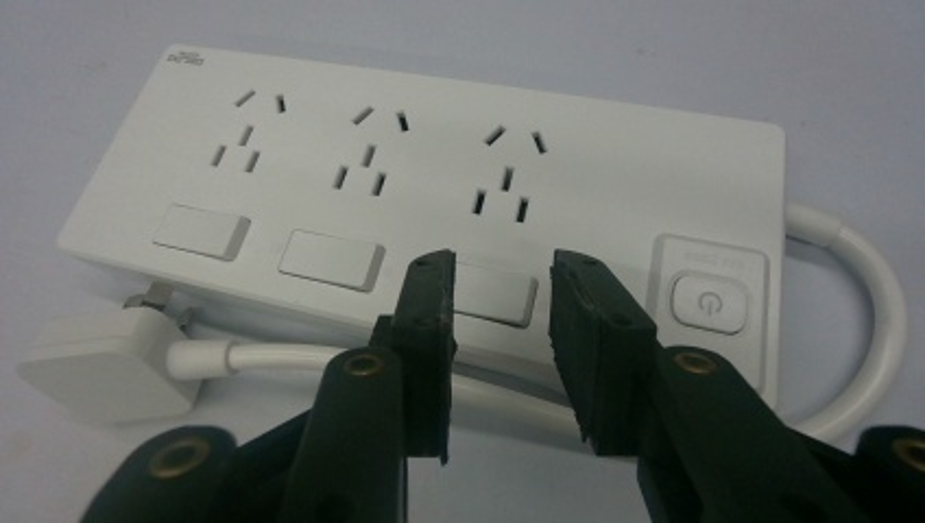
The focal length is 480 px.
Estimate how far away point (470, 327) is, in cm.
12.5
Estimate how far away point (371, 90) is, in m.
0.157
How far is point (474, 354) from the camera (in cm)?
12.5
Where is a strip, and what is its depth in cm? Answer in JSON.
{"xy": [437, 184], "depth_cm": 14.2}
